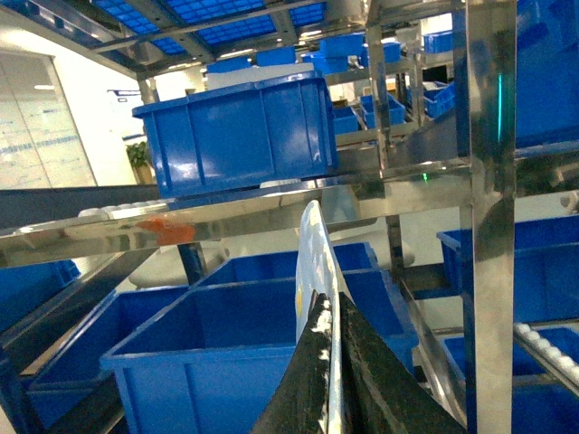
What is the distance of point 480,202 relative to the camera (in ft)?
1.07

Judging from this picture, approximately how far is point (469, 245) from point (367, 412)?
31.4 centimetres

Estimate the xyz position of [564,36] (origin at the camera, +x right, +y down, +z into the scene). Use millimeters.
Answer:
(264, -187, 363)

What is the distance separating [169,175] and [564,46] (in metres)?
0.62

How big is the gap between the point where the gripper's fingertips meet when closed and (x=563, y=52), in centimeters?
42.3

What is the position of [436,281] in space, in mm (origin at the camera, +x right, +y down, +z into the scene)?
(424, 180, 1128)

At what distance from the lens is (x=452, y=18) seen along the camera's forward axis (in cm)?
31.6

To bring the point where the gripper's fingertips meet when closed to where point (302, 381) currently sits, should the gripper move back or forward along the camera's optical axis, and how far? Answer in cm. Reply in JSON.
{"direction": "back", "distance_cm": 3.3}

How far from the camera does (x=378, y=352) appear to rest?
0.242 ft

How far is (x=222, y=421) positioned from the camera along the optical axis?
0.54m

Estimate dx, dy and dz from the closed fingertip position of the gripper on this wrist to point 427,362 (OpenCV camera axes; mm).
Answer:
(262, 272, 668)

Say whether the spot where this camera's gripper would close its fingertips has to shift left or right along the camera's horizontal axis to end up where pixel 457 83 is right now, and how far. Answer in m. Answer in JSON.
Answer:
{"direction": "right", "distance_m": 0.134}

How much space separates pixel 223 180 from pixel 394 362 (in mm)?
638

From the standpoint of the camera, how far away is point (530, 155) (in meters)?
0.32

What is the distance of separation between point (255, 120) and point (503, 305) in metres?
0.48

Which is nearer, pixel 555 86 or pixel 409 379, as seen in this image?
pixel 409 379

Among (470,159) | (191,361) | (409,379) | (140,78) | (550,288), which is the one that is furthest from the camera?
(140,78)

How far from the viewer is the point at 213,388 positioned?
0.53 metres

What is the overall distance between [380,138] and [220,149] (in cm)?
51.8

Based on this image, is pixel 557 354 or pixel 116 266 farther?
pixel 116 266

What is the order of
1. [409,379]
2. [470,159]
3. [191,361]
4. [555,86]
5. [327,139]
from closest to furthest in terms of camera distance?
[409,379], [470,159], [555,86], [191,361], [327,139]

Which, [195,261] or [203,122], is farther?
[195,261]

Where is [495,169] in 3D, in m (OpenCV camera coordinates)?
(0.171, -0.048, 0.318)

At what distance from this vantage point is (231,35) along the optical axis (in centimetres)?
91.5

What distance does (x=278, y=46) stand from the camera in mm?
956

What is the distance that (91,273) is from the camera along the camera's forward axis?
0.81 meters

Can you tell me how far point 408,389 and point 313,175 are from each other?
1.961 feet
